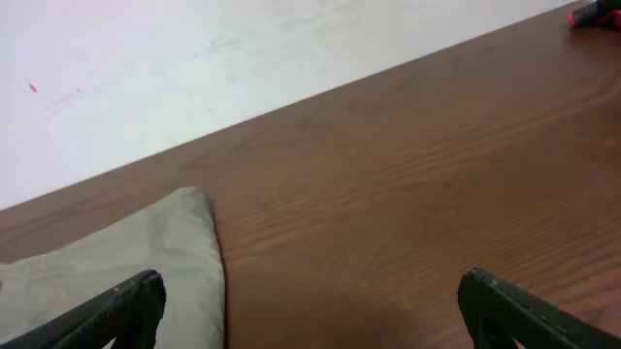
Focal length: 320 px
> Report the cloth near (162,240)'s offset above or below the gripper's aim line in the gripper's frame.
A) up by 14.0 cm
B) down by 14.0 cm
B)
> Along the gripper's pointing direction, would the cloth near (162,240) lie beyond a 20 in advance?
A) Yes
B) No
B)
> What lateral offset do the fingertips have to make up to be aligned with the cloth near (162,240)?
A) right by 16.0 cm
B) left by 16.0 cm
B)
